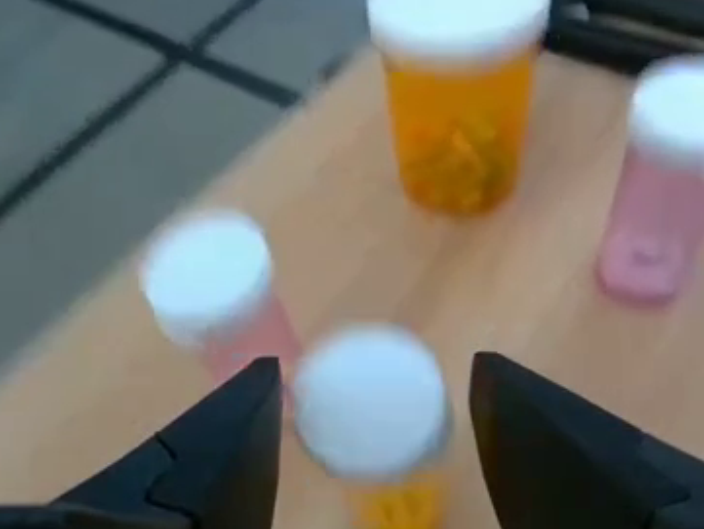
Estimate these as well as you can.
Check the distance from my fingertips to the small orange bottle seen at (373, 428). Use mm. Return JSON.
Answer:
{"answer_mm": 10}
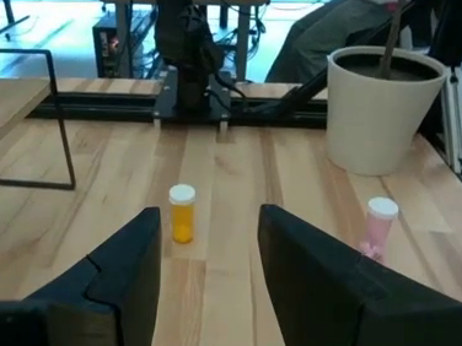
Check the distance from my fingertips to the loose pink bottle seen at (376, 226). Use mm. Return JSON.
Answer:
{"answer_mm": 336}
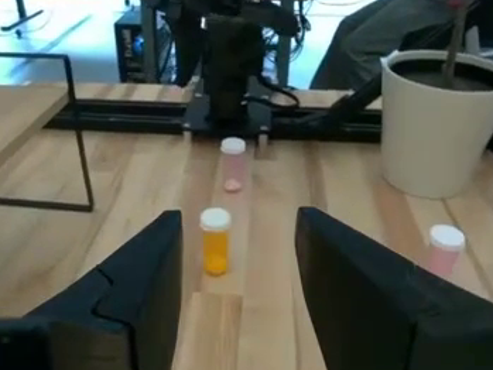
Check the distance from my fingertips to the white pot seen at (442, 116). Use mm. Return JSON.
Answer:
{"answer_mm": 435}
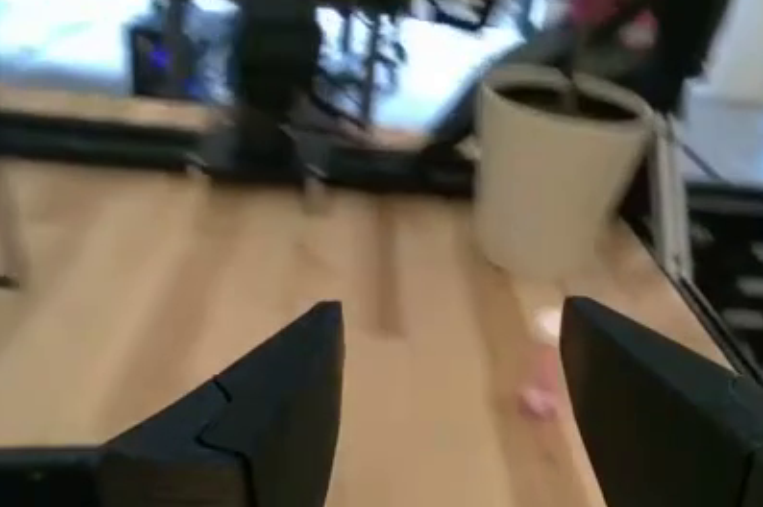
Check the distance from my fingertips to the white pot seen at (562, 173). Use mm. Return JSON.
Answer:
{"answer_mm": 367}
